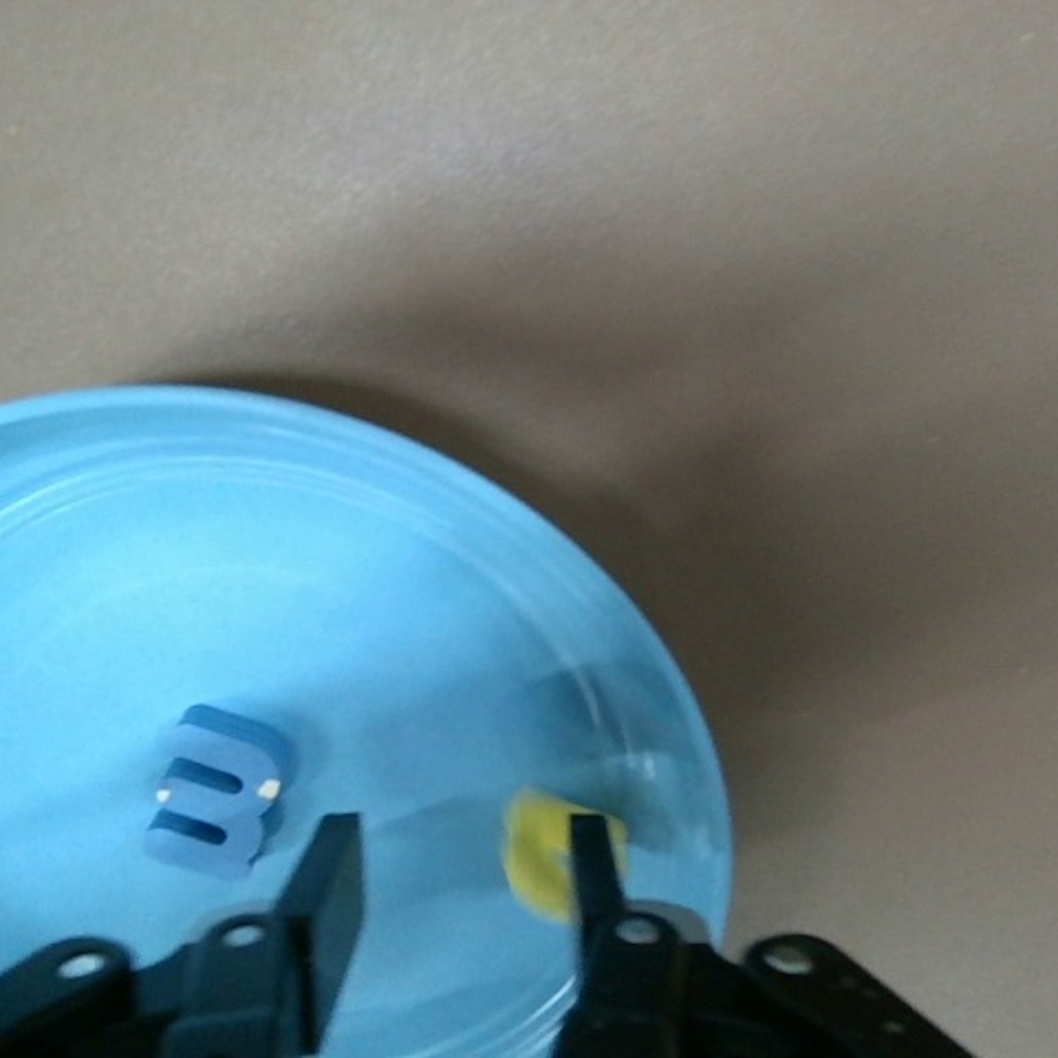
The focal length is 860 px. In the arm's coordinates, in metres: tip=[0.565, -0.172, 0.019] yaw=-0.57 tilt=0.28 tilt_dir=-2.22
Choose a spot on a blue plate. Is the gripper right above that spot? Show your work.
Blue plate: at (3, 574)
Going straight down, the gripper lands at: (468, 803)
Gap right in the picture ~ -0.088 m
Gap up in the picture ~ 0.053 m
Picture right, in the arm's axes = (cos(yaw), sin(yaw)) = (cos(-0.57), sin(-0.57)) = (0.842, -0.540)
Picture up, in the arm's axes = (-sin(yaw), cos(yaw)) = (0.540, 0.842)
Move = gap right * picture right + gap up * picture up = -0.088 * (0.842, -0.540) + 0.053 * (0.540, 0.842) = (-0.045, 0.092) m
New position = tip + move = (0.565, -0.172) + (-0.045, 0.092) = (0.520, -0.080) m
Length of the move = sqrt((-0.045)**2 + 0.092**2) = 0.102 m
Lined up (within 0.02 m)? 0.102 >= 0.02, so no
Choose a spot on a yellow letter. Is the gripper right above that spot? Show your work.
Yellow letter: at (547, 858)
Going straight down, the gripper lands at: (468, 803)
Gap right in the picture ~ 0.016 m
Gap up in the picture ~ -0.011 m
Picture right, in the arm's axes = (cos(yaw), sin(yaw)) = (cos(-0.57), sin(-0.57)) = (0.842, -0.540)
Picture up, in the arm's axes = (-sin(yaw), cos(yaw)) = (0.540, 0.842)
Move = gap right * picture right + gap up * picture up = 0.016 * (0.842, -0.540) + (-0.011) * (0.540, 0.842) = (0.008, -0.018) m
New position = tip + move = (0.565, -0.172) + (0.008, -0.018) = (0.573, -0.190) m
Length of the move = sqrt(0.008**2 + (-0.018)**2) = 0.01970 m
Lined up (within 0.02 m)? 0.01970 < 0.02, so yes
